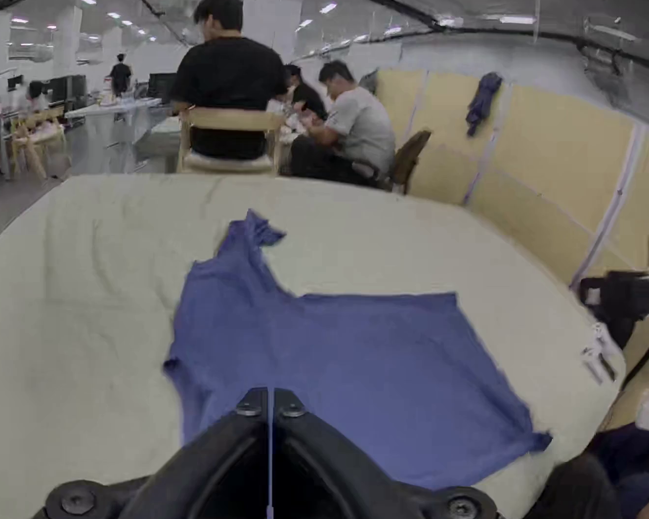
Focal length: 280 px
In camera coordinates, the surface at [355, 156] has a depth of 149.3 centimeters.
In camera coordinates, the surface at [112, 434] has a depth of 20.5 centimeters.
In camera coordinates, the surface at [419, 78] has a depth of 228.8 centimeters.
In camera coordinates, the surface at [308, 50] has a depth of 641.9 centimeters.
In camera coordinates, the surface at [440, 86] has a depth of 206.3 centimeters.
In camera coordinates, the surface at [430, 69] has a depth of 214.6 centimeters.
